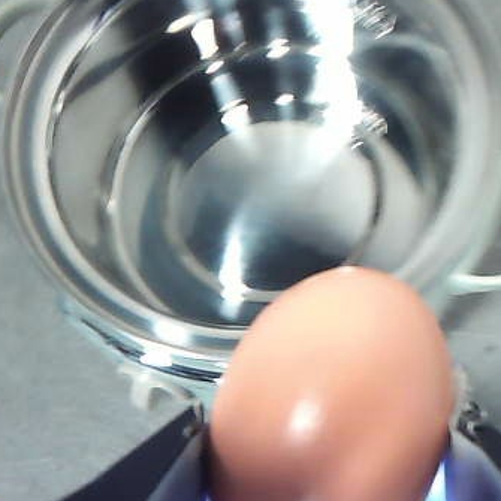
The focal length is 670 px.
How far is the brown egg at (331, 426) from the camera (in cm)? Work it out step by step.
Actual size ≈ 4.2 cm
Edge pixels: (223, 382), (436, 470)
Apparent size = √((436 - 223)² + (470 - 382)²) = 230 px
Depth = focal length × actual size / apparent size = 670 × 4.2 / 230 = 12.2 cm
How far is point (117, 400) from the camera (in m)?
0.421
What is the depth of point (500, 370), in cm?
42.0
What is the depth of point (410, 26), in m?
0.347
